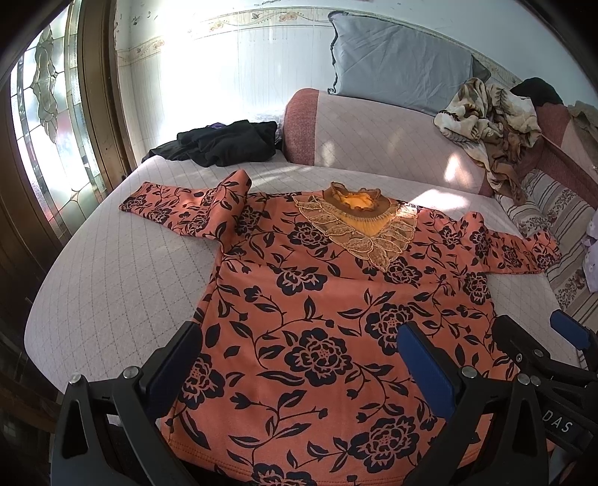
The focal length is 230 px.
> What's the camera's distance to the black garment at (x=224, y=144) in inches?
21.5
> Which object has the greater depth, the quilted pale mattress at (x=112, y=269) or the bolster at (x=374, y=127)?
bolster
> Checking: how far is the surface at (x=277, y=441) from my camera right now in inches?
6.7
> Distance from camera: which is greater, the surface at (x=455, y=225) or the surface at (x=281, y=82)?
surface at (x=281, y=82)
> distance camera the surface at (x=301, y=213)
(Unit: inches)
17.1
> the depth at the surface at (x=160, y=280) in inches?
12.0
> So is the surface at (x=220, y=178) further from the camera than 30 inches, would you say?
No
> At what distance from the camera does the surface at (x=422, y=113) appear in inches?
22.5
